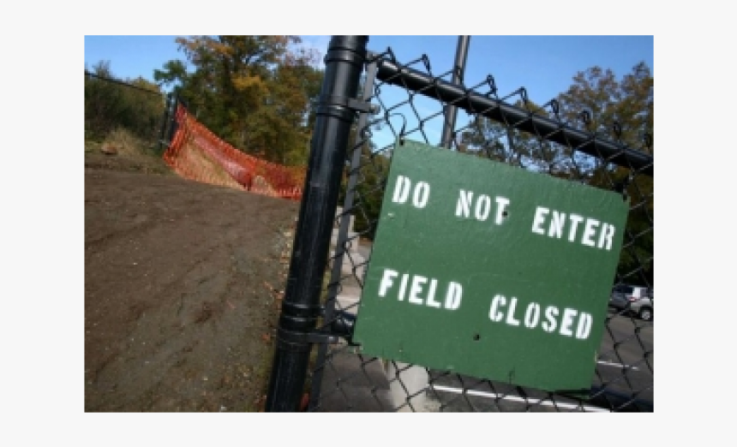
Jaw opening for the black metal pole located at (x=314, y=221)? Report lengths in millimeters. 73 millimeters
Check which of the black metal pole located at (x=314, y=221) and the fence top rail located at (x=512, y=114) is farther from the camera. The fence top rail
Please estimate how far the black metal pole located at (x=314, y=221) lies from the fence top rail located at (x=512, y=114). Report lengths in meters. 0.605 meters
